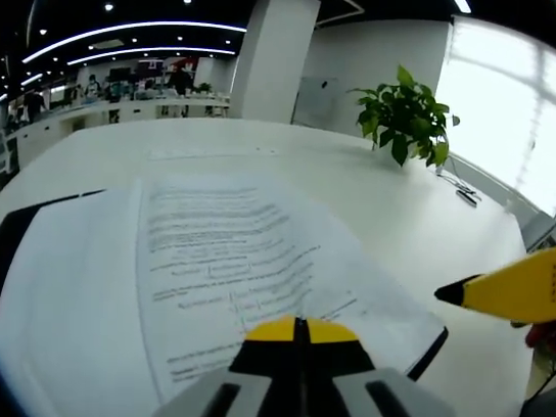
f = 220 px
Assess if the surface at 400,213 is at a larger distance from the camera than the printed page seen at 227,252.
yes
